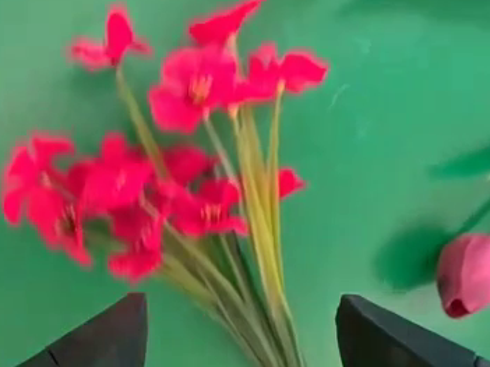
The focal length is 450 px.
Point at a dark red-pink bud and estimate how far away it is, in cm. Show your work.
Pixel: (473, 271)
Edge pixels: (474, 233), (474, 313)
Apparent size = 313 - 233 = 80 px
Real size ≈ 4.1 cm
Distance from the camera = focal length · real size / apparent size = 450 · 4.1 / 80 = 23.1 cm
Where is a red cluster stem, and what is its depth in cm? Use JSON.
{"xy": [154, 189], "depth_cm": 18.1}
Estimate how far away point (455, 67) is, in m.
0.22
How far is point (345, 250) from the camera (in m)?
0.22
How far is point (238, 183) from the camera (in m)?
0.20
